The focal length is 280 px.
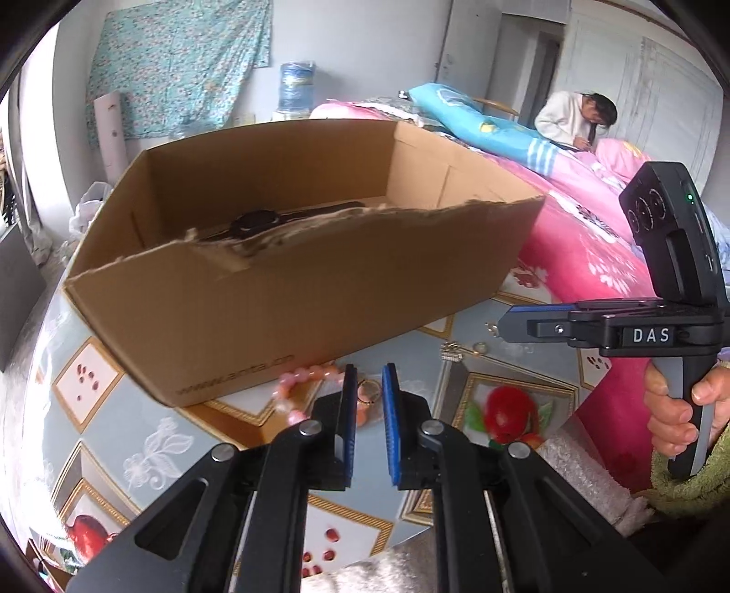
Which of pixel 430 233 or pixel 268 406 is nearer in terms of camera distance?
pixel 430 233

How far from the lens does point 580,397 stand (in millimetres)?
190

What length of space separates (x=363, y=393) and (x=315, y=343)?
46 mm

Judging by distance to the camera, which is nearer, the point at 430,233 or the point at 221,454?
the point at 221,454

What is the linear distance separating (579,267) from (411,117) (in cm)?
62.6

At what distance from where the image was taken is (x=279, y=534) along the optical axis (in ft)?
0.135

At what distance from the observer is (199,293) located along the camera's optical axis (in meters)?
0.095

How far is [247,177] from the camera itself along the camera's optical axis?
0.261 metres

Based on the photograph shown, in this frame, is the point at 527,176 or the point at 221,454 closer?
the point at 221,454

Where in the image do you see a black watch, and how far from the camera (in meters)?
(256, 224), 0.264 meters

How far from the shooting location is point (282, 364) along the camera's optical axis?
163mm

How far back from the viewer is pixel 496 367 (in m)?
0.204

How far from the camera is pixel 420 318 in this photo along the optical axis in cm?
21.1

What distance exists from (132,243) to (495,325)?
0.973 ft

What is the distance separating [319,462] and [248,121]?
2291 millimetres

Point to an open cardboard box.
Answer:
(274,297)

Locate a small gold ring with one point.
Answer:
[368, 393]

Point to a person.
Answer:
[575,123]

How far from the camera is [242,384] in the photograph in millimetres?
159

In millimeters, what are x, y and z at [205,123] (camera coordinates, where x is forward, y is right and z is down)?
(1411, -1121, -1286)

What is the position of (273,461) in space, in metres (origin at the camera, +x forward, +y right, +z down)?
(0.062, -0.024, 0.040)
